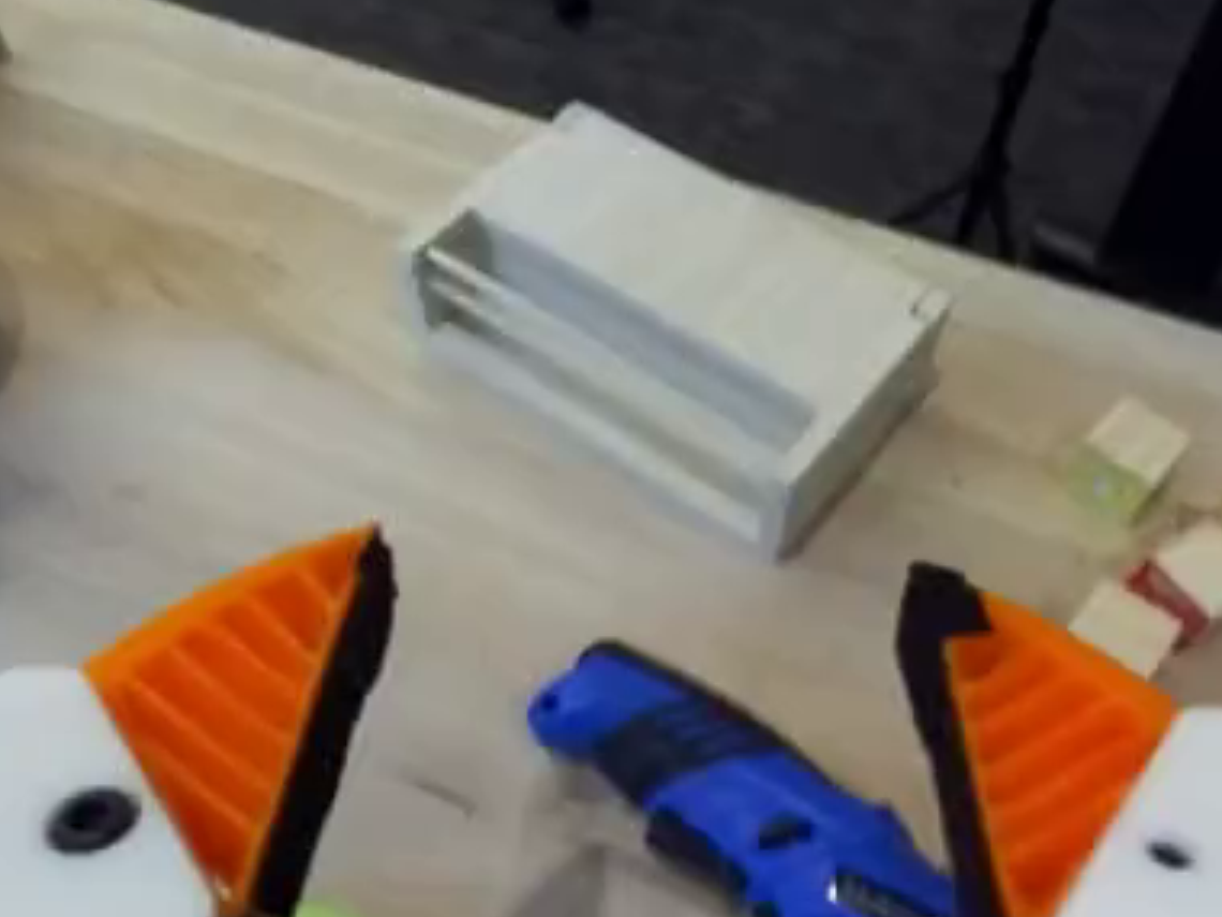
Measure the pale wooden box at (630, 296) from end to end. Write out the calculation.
Physical size ≈ 19.0 cm
Endpoints: (459, 200), (882, 439)
Size in pixels = √((882 - 459)² + (439 - 200)²) = 486 px
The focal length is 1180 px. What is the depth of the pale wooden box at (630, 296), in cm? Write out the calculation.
Distance from the camera = focal length · physical size / size in pixels = 1180 · 19.0 / 486 = 46.1 cm
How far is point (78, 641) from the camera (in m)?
0.424
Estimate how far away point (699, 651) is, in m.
0.421
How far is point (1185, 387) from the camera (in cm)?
48.4
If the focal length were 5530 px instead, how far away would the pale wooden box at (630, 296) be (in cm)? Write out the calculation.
Distance from the camera = focal length · physical size / size in pixels = 5530 · 19.0 / 486 = 216.2 cm
